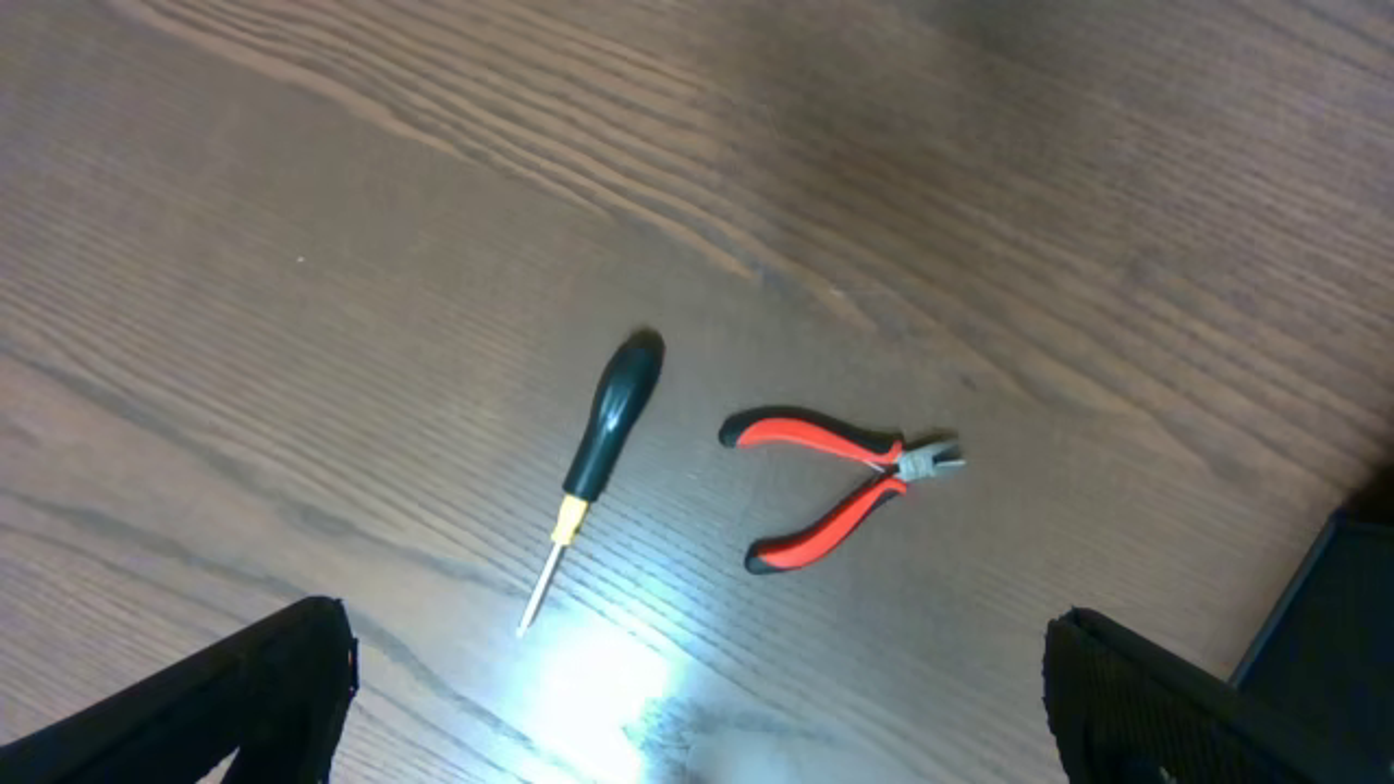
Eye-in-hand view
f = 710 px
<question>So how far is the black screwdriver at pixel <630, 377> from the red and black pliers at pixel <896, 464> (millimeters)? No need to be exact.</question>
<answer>Approx. 127mm</answer>
